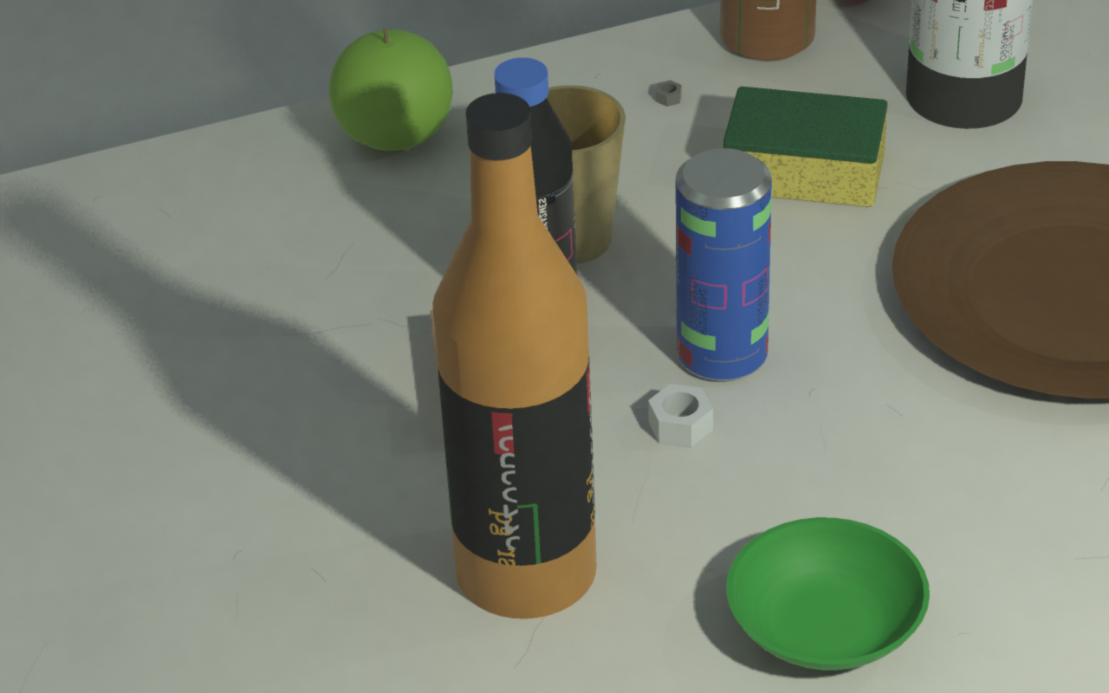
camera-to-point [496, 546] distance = 1.35 m.
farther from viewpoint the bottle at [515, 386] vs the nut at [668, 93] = The nut.
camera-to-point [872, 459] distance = 1.47 m.
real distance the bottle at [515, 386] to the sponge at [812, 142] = 0.42 m.
